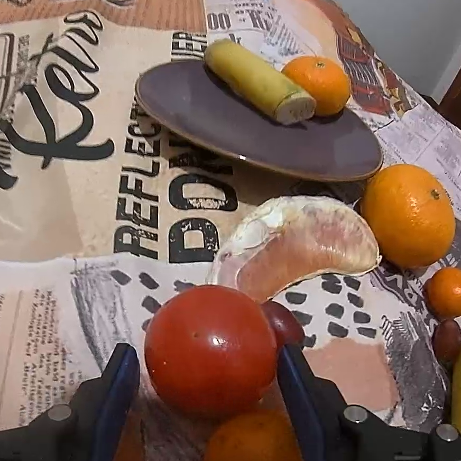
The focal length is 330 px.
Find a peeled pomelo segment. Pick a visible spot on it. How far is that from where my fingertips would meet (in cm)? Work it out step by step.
Where the fingertips would meet: at (207, 352), depth ≈ 13.1 cm
Peeled pomelo segment: at (288, 240), depth ≈ 15.7 cm
Forward = object depth − fingertip depth = 15.7 − 13.1 = 2.6 cm
Right of the fingertips ≈ 4.0 cm
Down from the fingertips ≈ -4.8 cm
Total distance = √(forward² + right² + down²) = √(2.6² + 4.0² + (-4.8)²) = 6.8 cm
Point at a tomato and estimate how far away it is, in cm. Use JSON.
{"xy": [212, 352], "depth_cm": 9.9}
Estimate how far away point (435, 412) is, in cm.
13.1
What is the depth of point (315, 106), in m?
0.22
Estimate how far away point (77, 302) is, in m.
0.14
